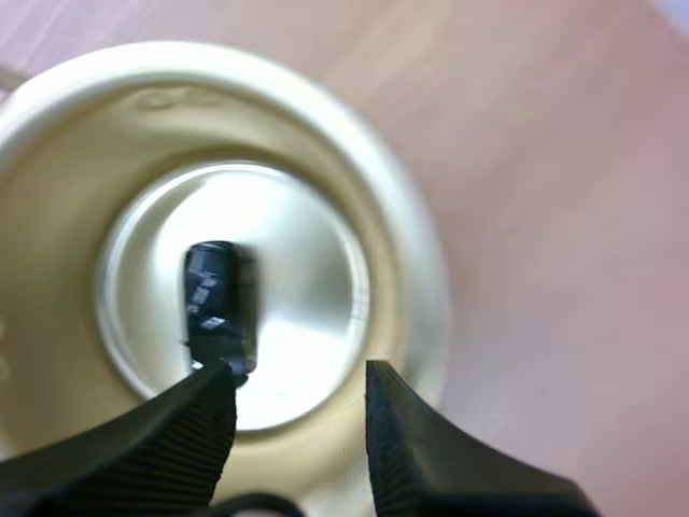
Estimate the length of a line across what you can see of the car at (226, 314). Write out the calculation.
Actual size ≈ 3.2 cm
Opposite edges: (186, 314), (257, 314)
Size in the image = 257 - 186 = 71 px
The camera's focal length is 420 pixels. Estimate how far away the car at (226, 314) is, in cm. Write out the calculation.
Depth = focal length · actual size / size in the image = 420 · 3.2 / 71 = 18.9 cm
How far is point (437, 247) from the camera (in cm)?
19.8
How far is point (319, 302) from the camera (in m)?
0.195
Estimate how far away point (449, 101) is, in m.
0.195
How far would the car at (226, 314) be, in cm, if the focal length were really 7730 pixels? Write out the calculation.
Depth = focal length · actual size / size in the image = 7730 · 3.2 / 71 = 348.4 cm
